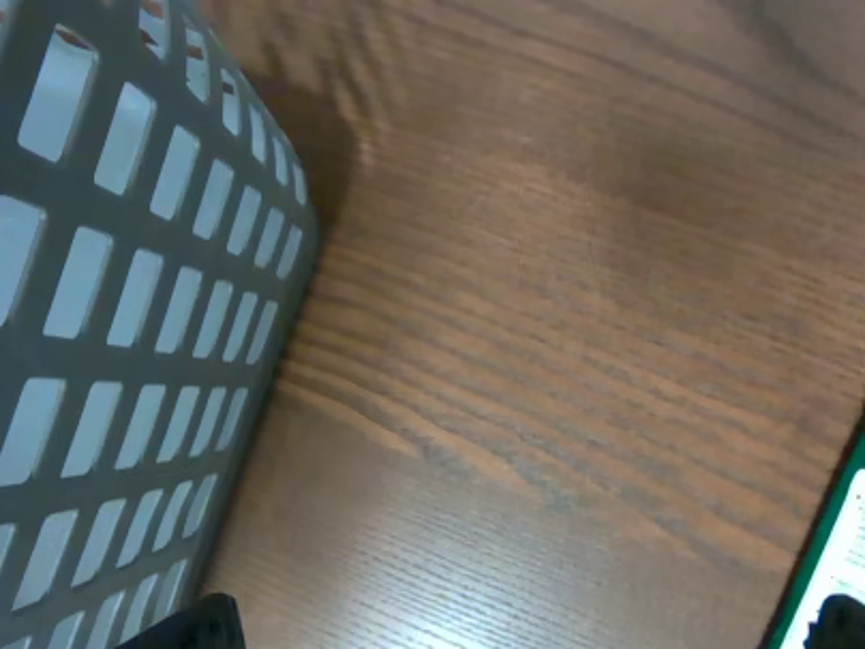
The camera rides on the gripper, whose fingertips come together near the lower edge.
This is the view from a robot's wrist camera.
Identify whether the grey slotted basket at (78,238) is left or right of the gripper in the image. Left, judging by the image.
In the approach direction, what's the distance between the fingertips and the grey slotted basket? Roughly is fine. About 3 inches along the axis.
